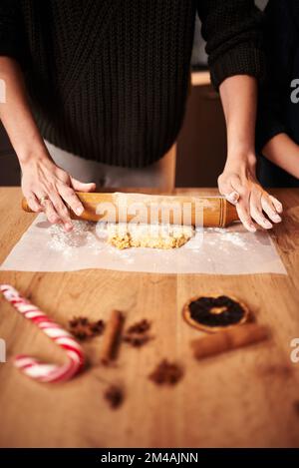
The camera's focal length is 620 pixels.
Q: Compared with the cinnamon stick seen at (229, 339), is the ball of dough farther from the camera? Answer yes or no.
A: Yes.
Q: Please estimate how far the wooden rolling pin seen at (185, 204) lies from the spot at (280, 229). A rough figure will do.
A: 15 cm.
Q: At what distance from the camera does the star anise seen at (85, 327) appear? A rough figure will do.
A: 72 cm.
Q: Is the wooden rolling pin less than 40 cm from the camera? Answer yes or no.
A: No.
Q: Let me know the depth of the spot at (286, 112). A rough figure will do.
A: 113 cm.
